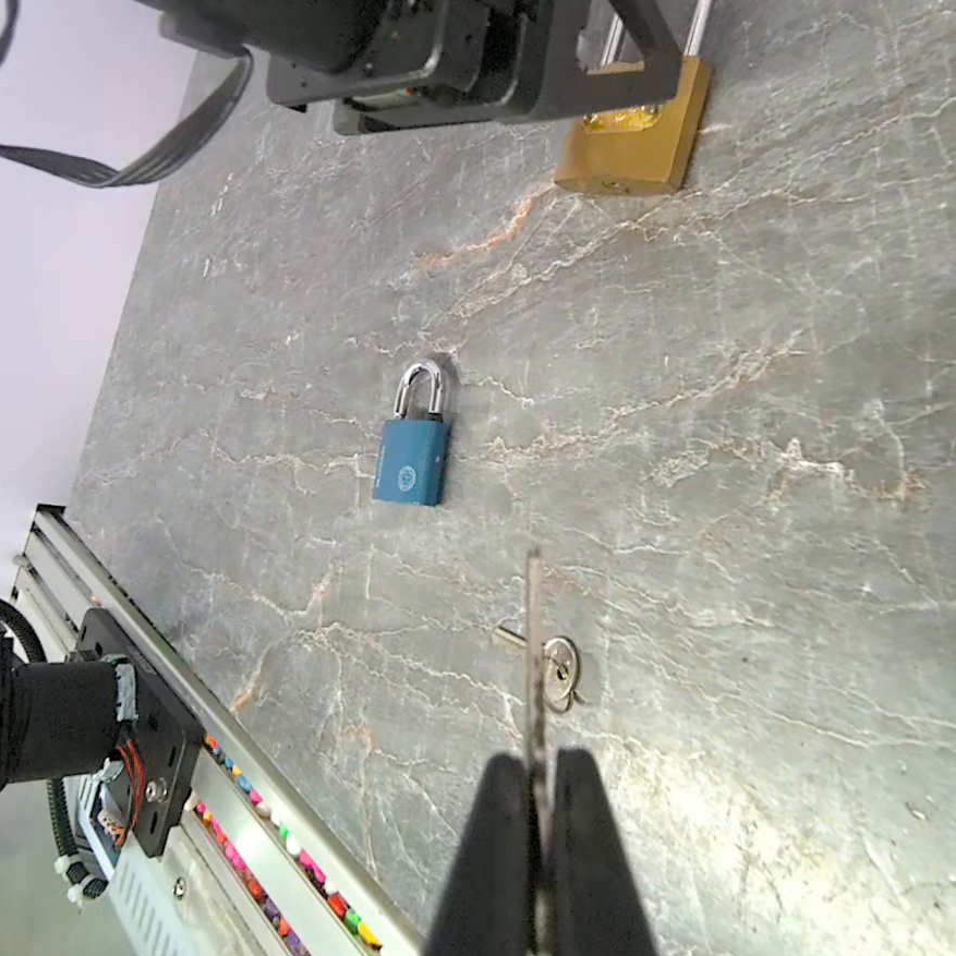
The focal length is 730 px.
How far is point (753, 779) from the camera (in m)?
0.207
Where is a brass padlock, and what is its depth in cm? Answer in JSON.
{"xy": [627, 148], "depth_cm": 27.3}
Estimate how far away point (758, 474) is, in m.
0.226
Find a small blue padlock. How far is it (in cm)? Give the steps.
Location: (416, 439)
Edges: (406, 502), (426, 359)
Size in pixels = √((426 − 406)² + (502 − 359)²) = 144 px
Real size ≈ 6.7 cm
Distance = focal length × real size ÷ size in pixels = 730 × 6.7 ÷ 144 = 34.0 cm
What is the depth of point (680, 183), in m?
0.270
